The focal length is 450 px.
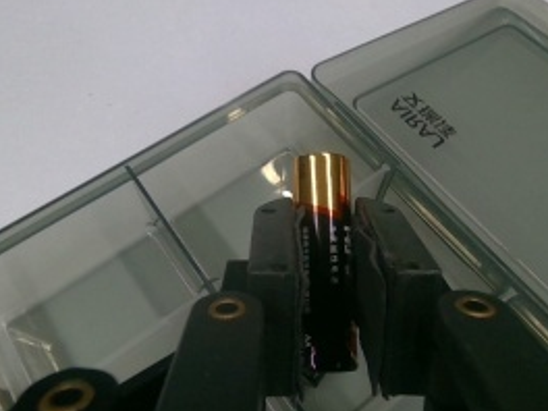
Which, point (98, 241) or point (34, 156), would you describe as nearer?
point (98, 241)

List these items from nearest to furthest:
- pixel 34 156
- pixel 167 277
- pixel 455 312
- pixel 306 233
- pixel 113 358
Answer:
pixel 455 312, pixel 306 233, pixel 113 358, pixel 167 277, pixel 34 156

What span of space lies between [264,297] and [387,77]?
155 millimetres

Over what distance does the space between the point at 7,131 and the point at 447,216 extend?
18.1cm

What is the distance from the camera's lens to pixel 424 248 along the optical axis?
3.16 inches

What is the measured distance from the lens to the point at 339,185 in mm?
96

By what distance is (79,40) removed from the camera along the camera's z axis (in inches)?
8.66

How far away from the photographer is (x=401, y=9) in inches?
8.93

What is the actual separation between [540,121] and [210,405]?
19.5 centimetres

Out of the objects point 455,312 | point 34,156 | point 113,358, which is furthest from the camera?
point 34,156

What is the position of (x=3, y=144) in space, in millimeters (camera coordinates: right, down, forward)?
(-114, -26, 192)

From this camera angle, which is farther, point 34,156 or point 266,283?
point 34,156

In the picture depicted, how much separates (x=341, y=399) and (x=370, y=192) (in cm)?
6.7

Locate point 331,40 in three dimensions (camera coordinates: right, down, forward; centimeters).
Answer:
(2.8, -8.0, 21.7)

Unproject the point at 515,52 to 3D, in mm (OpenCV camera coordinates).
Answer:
(113, -71, 208)

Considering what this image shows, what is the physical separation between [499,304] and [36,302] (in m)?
0.15

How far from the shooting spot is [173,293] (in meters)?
0.16

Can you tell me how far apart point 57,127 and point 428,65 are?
16.7 centimetres

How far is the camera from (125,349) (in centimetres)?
14.7

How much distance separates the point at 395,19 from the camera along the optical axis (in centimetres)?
22.4

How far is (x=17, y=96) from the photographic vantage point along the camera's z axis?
8.04 inches

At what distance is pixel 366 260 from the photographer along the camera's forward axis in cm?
8.6

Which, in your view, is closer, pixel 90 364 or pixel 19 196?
pixel 90 364
